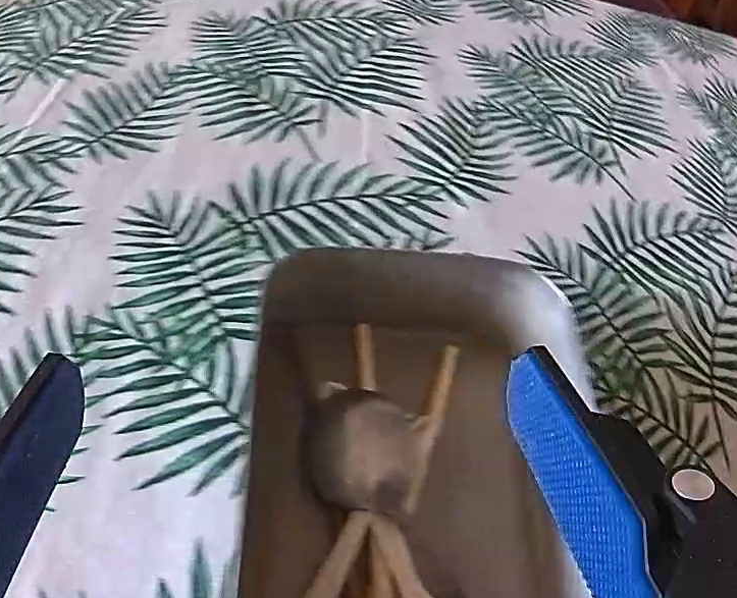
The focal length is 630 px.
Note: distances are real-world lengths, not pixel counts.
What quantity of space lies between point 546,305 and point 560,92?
264 millimetres

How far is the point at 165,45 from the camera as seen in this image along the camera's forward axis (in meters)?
0.40

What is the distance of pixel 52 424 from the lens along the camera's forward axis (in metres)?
0.10

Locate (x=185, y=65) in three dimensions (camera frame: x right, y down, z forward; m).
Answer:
(-0.124, -0.157, 0.390)

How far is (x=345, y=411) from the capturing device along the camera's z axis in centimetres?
24.9

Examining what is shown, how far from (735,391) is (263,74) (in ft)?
1.16

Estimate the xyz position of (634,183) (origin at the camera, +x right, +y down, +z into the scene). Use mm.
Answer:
(181, -71, 393)

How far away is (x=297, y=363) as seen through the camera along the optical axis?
0.875ft

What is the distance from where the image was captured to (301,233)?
1.039 ft

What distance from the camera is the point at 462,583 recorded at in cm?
22.2

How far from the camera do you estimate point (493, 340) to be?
284 mm

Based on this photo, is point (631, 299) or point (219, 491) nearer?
point (219, 491)

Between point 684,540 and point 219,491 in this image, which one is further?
point 219,491

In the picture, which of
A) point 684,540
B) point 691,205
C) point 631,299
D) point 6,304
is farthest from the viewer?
point 691,205

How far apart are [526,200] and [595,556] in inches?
11.70

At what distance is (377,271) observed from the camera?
25.0cm

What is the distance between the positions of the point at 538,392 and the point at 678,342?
0.24 m

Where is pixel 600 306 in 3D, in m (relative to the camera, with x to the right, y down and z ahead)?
(0.124, 0.007, 0.320)

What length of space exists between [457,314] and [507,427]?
0.06 m

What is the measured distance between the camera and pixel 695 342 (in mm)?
316

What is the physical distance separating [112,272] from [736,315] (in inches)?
13.71

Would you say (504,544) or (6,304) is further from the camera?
(6,304)

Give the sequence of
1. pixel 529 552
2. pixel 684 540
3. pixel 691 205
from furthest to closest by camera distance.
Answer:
pixel 691 205 > pixel 529 552 > pixel 684 540
